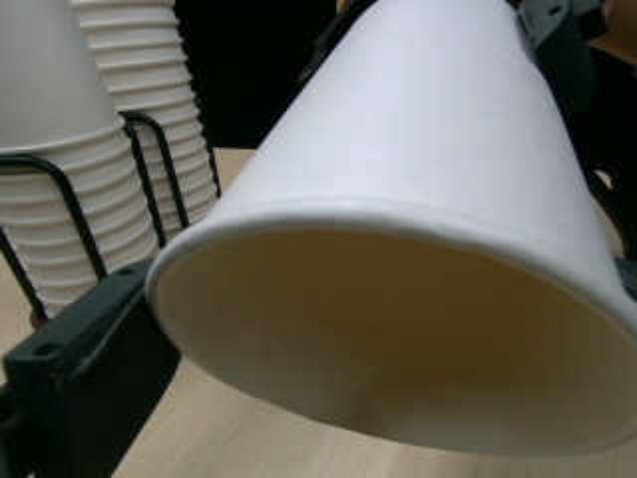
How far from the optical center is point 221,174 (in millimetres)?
565

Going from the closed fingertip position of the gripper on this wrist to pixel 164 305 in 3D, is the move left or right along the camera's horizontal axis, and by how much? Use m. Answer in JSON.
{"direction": "left", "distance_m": 0.043}

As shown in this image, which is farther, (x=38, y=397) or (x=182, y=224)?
(x=182, y=224)

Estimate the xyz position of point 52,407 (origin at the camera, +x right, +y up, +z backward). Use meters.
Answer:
(-0.038, -0.024, -0.064)

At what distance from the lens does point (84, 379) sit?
6.6cm

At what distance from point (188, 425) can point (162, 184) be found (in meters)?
0.194

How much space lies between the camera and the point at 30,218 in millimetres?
261

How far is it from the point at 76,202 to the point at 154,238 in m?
0.069

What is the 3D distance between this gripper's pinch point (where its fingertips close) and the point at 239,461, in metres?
0.147

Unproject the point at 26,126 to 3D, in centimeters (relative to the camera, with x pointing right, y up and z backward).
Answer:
(-15.8, 6.1, -24.2)

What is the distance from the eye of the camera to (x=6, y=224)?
0.878 ft

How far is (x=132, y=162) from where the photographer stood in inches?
11.55

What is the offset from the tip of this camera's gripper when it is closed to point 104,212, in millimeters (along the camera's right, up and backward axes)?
(-148, 24, -161)

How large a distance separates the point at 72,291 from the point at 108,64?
0.153m

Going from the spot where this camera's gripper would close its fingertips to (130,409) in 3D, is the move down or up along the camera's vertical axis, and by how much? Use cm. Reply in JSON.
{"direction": "down", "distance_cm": 2.2}

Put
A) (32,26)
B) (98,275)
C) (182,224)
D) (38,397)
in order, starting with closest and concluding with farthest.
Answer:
(38,397), (32,26), (98,275), (182,224)

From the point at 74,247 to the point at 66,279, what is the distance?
0.082ft

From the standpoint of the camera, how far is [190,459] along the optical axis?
21.3 cm

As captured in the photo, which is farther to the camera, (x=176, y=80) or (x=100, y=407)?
(x=176, y=80)

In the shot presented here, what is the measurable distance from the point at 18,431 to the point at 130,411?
0.66 inches

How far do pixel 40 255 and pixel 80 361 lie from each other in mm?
247

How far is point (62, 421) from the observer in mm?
65

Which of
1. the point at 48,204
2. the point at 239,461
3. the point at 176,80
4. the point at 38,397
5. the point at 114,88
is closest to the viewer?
the point at 38,397

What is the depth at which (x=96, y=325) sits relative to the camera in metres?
0.070

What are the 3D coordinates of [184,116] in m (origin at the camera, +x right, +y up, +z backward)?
(-0.105, 0.096, -0.346)

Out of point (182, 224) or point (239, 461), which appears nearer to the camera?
point (239, 461)

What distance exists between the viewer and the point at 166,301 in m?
0.076
